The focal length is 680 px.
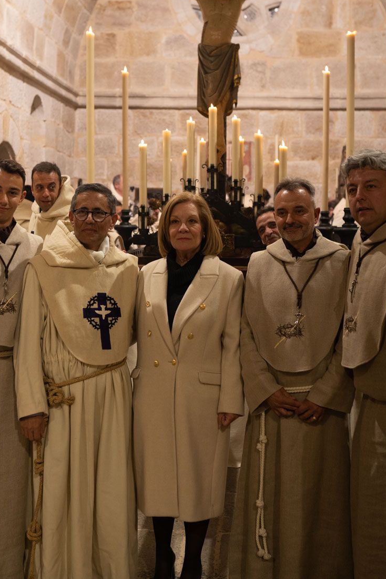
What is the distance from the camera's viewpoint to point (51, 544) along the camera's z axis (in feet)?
9.18

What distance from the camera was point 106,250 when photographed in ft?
9.71

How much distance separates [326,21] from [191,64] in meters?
2.10

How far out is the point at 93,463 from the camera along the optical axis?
9.31ft

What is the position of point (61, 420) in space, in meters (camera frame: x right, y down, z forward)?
(-0.53, 0.53, 2.81)

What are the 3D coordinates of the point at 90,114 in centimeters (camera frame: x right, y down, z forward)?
(-52, -88, 339)

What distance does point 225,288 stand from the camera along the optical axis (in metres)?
2.91

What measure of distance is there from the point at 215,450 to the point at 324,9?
8.70 meters

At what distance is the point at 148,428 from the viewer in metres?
2.85

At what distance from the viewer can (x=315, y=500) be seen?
2802mm

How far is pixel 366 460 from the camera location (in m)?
2.63

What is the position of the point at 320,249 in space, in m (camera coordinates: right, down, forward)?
(0.53, -0.17, 2.85)

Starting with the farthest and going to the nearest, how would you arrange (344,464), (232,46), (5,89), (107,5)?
(107,5) → (5,89) → (232,46) → (344,464)

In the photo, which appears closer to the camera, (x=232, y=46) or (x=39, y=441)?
(x=39, y=441)

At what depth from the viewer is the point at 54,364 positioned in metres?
2.83

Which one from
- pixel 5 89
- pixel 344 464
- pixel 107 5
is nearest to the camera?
pixel 344 464

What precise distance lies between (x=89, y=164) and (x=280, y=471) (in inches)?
64.5

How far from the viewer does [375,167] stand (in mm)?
2556

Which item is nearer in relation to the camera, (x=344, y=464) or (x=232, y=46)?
(x=344, y=464)

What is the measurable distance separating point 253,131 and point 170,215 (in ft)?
24.5

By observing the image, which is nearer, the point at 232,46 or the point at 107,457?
the point at 107,457

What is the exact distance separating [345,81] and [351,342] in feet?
26.9

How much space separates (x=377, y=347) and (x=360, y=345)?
71 mm
